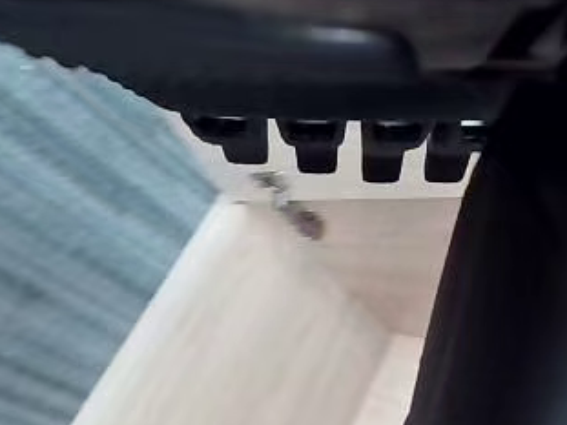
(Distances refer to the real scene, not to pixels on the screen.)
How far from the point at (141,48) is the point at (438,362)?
That's roughly 4.6 cm.
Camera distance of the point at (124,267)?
Estimated at 68.2 cm.
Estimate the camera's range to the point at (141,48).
Roughly 5.8 cm.
